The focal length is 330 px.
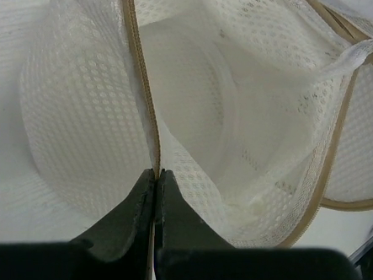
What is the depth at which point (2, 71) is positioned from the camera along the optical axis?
19.9cm

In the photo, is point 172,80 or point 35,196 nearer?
point 35,196

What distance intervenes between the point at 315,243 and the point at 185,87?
10.04 inches

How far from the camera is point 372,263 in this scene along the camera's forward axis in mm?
447

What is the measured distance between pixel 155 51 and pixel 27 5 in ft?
0.291

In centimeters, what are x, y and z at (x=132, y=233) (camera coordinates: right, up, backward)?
(-1.3, -2.3, -8.1)

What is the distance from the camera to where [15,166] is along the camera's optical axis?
0.694 ft

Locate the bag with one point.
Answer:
[243,108]

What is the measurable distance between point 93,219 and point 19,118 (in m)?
0.088

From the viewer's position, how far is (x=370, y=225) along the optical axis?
1.454ft

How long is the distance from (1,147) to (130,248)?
17.5 centimetres

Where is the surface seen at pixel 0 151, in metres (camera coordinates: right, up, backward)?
(-0.118, -0.007, -0.206)

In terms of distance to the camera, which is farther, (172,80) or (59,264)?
(172,80)

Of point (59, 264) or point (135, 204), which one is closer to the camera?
point (59, 264)

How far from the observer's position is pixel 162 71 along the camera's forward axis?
24.5cm

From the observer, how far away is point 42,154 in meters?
0.210

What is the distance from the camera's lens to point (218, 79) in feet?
0.828

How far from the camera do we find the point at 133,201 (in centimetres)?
10.5
